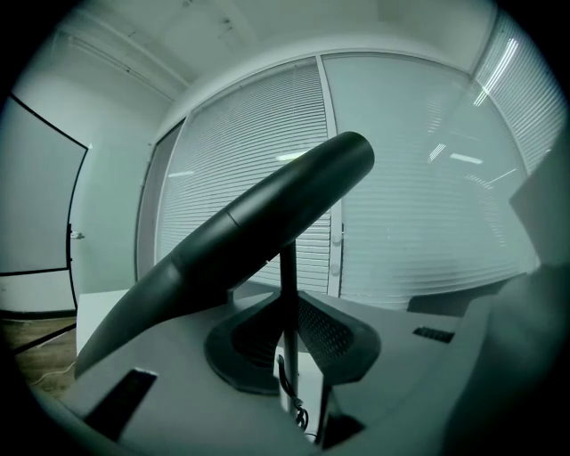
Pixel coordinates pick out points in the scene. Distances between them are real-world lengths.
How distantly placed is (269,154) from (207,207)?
1.344 feet

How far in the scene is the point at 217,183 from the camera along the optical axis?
2.061 ft

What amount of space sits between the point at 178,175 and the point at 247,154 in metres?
0.641

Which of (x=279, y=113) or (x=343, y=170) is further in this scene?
(x=279, y=113)

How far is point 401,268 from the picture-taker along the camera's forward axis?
1.098 feet

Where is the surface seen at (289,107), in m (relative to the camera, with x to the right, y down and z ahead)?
(0.020, -0.597, 0.539)

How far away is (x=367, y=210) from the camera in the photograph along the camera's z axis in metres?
0.391

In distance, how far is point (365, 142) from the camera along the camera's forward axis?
0.098 m

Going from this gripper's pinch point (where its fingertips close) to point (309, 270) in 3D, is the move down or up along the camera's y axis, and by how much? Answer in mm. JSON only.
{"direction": "down", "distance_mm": 92}

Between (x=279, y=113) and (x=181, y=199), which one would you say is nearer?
(x=279, y=113)

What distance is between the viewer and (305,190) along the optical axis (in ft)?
0.311

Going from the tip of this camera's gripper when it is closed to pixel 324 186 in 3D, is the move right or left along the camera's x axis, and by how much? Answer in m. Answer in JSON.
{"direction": "right", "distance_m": 0.021}

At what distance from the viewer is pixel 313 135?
1.576ft

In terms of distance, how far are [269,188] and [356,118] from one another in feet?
1.971

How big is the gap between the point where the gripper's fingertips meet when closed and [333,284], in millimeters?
328

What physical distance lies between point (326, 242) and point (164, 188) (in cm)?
127.0

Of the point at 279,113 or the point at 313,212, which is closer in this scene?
the point at 313,212

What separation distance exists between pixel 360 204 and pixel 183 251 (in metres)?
0.457

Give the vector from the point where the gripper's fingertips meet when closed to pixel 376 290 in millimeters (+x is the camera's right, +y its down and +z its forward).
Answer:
(278, 149, 244)

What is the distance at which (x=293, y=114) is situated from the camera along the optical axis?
52.6cm

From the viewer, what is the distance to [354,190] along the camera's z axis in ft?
1.343

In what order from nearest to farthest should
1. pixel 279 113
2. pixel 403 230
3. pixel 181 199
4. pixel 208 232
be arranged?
pixel 208 232
pixel 403 230
pixel 279 113
pixel 181 199

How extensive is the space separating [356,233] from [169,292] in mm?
446

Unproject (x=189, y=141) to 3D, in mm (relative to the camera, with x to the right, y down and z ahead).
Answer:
(-765, -680, 822)

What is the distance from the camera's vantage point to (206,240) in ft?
0.278

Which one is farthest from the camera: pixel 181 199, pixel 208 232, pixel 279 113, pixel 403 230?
pixel 181 199

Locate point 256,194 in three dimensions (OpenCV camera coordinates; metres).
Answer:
(-0.022, -0.023, 0.095)
